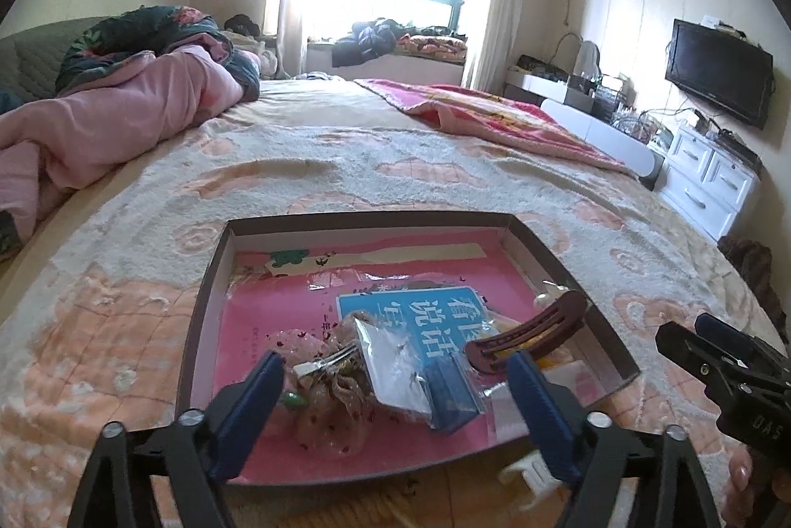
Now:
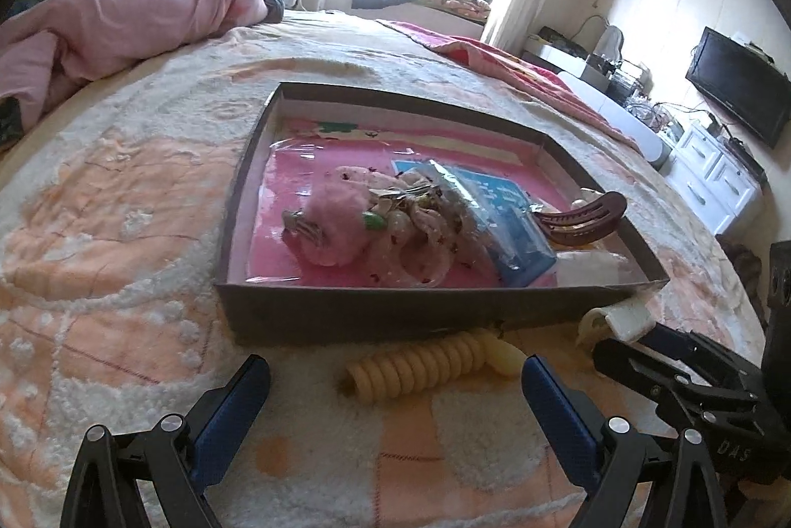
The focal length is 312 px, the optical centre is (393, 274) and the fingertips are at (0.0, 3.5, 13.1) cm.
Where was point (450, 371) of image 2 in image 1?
[360, 526]
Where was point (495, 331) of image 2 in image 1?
[407, 491]
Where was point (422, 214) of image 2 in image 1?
[339, 389]
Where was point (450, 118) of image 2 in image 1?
[405, 225]
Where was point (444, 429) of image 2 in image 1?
out of view
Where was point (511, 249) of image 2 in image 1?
[430, 409]
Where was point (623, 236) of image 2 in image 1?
[593, 328]
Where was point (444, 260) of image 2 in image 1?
[361, 431]
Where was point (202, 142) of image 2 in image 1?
[171, 285]
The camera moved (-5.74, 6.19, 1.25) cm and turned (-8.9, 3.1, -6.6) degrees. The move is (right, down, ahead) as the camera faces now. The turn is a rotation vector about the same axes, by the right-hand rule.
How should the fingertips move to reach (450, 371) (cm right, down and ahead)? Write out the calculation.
Match in image 1: (360, 526)
Lens distortion: too large to triangulate
Depth by eye ≈ 11.9 cm
Right of the camera ≈ 2.3 cm
Down from the camera ≈ 3.9 cm
Offset = (right, down, depth) - fingertips = (2.3, 3.9, 11.9) - (0.0, 3.5, 13.1) = (2.3, 0.4, -1.2) cm
Between the fingers? maybe
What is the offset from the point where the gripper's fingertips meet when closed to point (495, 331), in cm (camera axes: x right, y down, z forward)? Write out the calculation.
Match in image 1: (407, 491)
Lens distortion: large, but it mostly cancels out here
With the camera's turn undone = (407, 491) rotated by (8.9, -3.1, 6.6) degrees = (369, 425)
Parallax in x = 369 - 495 = -126 px
Pixels from centre = 369 - 393 = -24 px
Depth = (focal length × move right - pixels from centre × move ahead) / parallax = (312 × (-5.74) - (-24) × 1.25) / (-126) = (-1790.88 - (-30)) / (-126) = -1760.88 / (-126) = 14.0 cm
Right of the camera ≈ 4.8 cm
Down from the camera ≈ 2.7 cm
Offset = (right, down, depth) - fingertips = (4.8, 2.7, 14.0) - (0.0, 3.5, 13.1) = (4.8, -0.8, 0.9) cm
Between the fingers? maybe
